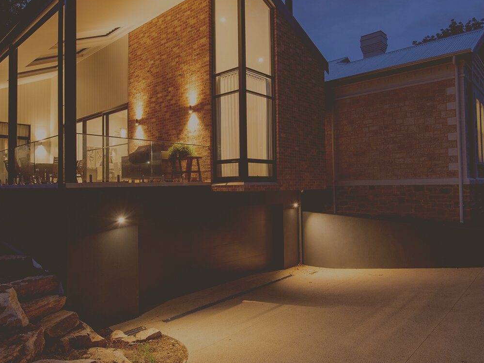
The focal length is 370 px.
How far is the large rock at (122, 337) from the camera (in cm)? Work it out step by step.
Opposite edges: (109, 337), (136, 339)
True span ≈ 37.8 cm
Span in the image = √((136 − 109)² + (339 − 337)²) = 27 px
Distance from the camera = focal length × true span / span in the image = 370 × 37.8 / 27 = 518.0 cm
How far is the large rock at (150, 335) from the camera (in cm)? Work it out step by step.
Opposite edges: (135, 337), (160, 331)
True span ≈ 37.9 cm
Span in the image = √((160 − 135)² + (337 − 331)²) = 26 px
Distance from the camera = focal length × true span / span in the image = 370 × 37.9 / 26 = 539.3 cm
